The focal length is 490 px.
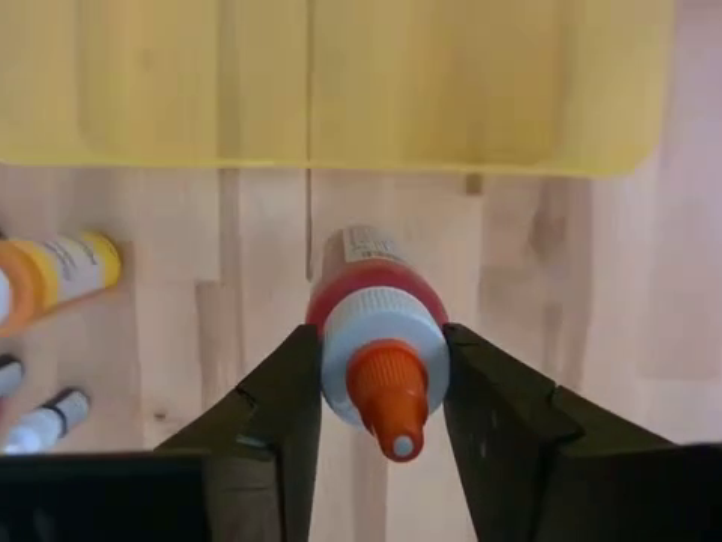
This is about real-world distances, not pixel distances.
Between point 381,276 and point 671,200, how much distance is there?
0.21 metres

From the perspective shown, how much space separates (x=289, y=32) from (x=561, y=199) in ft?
0.52

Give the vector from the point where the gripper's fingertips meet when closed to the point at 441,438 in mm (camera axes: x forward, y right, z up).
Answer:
(155, 37, -72)

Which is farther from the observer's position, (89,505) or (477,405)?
(477,405)

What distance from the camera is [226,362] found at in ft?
0.83

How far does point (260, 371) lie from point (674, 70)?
0.26m

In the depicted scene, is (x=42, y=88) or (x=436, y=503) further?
(x=436, y=503)

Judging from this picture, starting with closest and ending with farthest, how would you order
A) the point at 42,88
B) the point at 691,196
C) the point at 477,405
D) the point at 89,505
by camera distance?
the point at 89,505
the point at 477,405
the point at 42,88
the point at 691,196

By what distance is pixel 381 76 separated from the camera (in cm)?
23.7

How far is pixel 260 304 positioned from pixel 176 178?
76mm

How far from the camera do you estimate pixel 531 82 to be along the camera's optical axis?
0.24 metres

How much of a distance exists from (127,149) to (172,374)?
0.12 meters

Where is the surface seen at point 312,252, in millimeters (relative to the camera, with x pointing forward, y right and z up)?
(249, -25, 10)

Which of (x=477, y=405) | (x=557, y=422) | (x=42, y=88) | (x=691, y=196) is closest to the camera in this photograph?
(x=557, y=422)

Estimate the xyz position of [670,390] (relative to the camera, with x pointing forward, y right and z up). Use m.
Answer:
(0.267, 0.165, -0.064)

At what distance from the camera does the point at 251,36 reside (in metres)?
0.23

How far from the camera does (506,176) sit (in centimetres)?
24.7

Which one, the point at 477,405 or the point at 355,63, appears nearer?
the point at 477,405

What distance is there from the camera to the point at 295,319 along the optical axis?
0.25 m

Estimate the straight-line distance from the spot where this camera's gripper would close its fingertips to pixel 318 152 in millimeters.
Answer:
155

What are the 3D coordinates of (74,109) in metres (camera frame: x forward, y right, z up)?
(0.233, -0.141, 0.080)

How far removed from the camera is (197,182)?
241 mm

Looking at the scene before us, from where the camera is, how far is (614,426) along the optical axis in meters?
0.07

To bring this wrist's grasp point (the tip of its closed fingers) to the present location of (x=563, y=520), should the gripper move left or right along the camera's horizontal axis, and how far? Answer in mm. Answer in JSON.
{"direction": "right", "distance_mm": 20}

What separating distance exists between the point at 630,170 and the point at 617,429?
8.75 inches

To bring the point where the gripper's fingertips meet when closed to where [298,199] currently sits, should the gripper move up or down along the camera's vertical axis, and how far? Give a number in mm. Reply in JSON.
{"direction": "up", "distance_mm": 54}

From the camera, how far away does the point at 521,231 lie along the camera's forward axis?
0.25 metres
